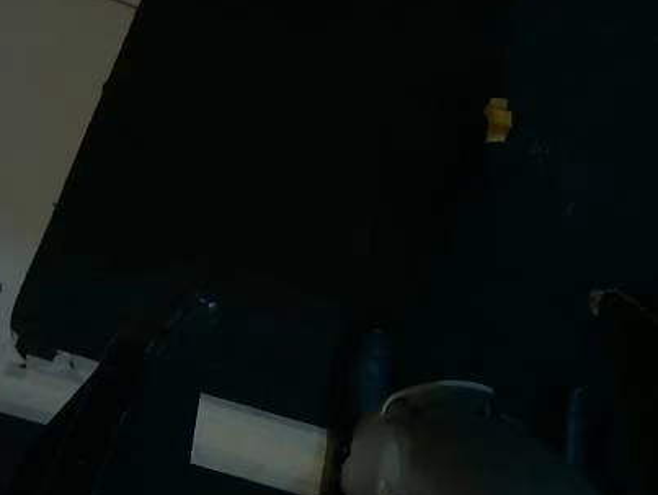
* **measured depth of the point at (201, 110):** 678 mm
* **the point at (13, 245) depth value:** 659 mm
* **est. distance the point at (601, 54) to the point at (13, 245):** 645 mm
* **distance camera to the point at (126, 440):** 77 mm
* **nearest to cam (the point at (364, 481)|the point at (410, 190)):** The point at (364, 481)
